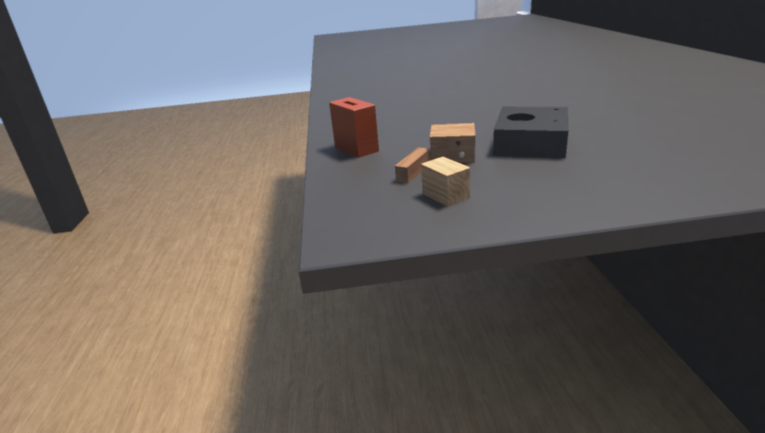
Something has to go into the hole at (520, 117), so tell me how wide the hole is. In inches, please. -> 1.6
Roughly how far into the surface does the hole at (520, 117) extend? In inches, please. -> 0.4
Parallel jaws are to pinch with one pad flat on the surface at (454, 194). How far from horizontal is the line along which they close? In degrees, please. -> 0
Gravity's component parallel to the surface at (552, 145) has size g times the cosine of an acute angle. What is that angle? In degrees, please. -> 0
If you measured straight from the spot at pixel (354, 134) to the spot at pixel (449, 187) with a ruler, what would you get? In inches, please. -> 8.6
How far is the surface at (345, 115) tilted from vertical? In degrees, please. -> 0
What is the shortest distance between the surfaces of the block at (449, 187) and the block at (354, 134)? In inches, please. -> 6.5
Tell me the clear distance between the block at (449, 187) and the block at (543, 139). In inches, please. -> 4.8
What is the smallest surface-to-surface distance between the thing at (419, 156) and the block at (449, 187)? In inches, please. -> 1.5
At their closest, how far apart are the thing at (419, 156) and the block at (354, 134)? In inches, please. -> 3.2
